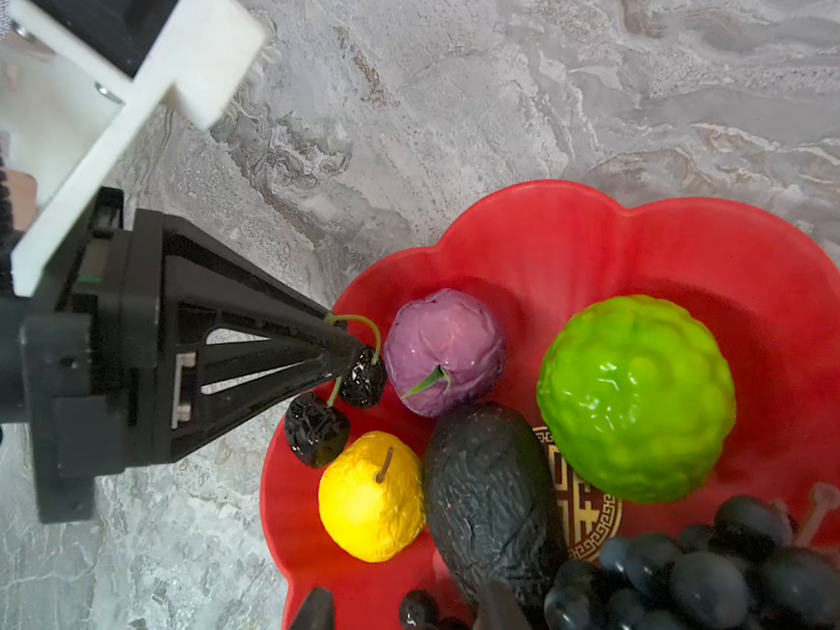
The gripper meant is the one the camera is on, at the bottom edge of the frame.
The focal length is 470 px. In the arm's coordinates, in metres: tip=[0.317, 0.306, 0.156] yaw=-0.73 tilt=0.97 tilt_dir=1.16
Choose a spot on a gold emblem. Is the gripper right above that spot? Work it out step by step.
Gold emblem: at (589, 510)
Spot straight below the gripper: (523, 589)
Gap right in the picture ≈ 0.034 m
Gap up in the picture ≈ 0.030 m
Picture right, in the arm's axes = (cos(yaw), sin(yaw)) = (cos(-0.73), sin(-0.73)) = (0.745, -0.667)
Picture up, in the arm's axes = (-sin(yaw), cos(yaw)) = (0.667, 0.745)
Move = gap right · picture right + gap up · picture up = 0.034 · (0.745, -0.667) + 0.030 · (0.667, 0.745) = (0.045, 0.000) m
New position = tip + move = (0.317, 0.306) + (0.045, 0.000) = (0.362, 0.306) m
Distance to move = √(0.045² + 0.000²) = 0.045 m
Lined up (within 0.02 m)? 0.045 ≥ 0.02, so no
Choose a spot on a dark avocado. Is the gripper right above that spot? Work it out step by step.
Dark avocado: at (491, 513)
Spot straight below the gripper: (523, 589)
Gap right in the picture ≈ 0.001 m
Gap up in the picture ≈ 0.026 m
Picture right, in the arm's axes = (cos(yaw), sin(yaw)) = (cos(-0.73), sin(-0.73)) = (0.745, -0.667)
Picture up, in the arm's axes = (-sin(yaw), cos(yaw)) = (0.667, 0.745)
Move = gap right · picture right + gap up · picture up = 0.001 · (0.745, -0.667) + 0.026 · (0.667, 0.745) = (0.018, 0.019) m
New position = tip + move = (0.317, 0.306) + (0.018, 0.019) = (0.335, 0.325) m
Distance to move = √(0.018² + 0.019²) = 0.026 m
Lined up (within 0.02 m)? 0.026 ≥ 0.02, so no
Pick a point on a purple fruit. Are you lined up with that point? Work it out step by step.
Purple fruit: at (445, 349)
Spot straight below the gripper: (523, 589)
Gap right in the picture ≈ -0.013 m
Gap up in the picture ≈ 0.088 m
Picture right, in the arm's axes = (cos(yaw), sin(yaw)) = (cos(-0.73), sin(-0.73)) = (0.745, -0.667)
Picture up, in the arm's axes = (-sin(yaw), cos(yaw)) = (0.667, 0.745)
Move = gap right · picture right + gap up · picture up = -0.013 · (0.745, -0.667) + 0.088 · (0.667, 0.745) = (0.049, 0.074) m
New position = tip + move = (0.317, 0.306) + (0.049, 0.074) = (0.366, 0.380) m
Distance to move = √(0.049² + 0.074²) = 0.089 m
Lined up (within 0.02 m)? 0.089 ≥ 0.02, so no
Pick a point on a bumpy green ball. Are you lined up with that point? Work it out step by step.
Bumpy green ball: at (636, 391)
Spot straight below the gripper: (523, 589)
Gap right in the picture ≈ 0.056 m
Gap up in the picture ≈ 0.057 m
Picture right, in the arm's axes = (cos(yaw), sin(yaw)) = (cos(-0.73), sin(-0.73)) = (0.745, -0.667)
Picture up, in the arm's axes = (-sin(yaw), cos(yaw)) = (0.667, 0.745)
Move = gap right · picture right + gap up · picture up = 0.056 · (0.745, -0.667) + 0.057 · (0.667, 0.745) = (0.080, 0.005) m
New position = tip + move = (0.317, 0.306) + (0.080, 0.005) = (0.397, 0.311) m
Distance to move = √(0.080² + 0.005²) = 0.080 m
Lined up (within 0.02 m)? 0.080 ≥ 0.02, so no
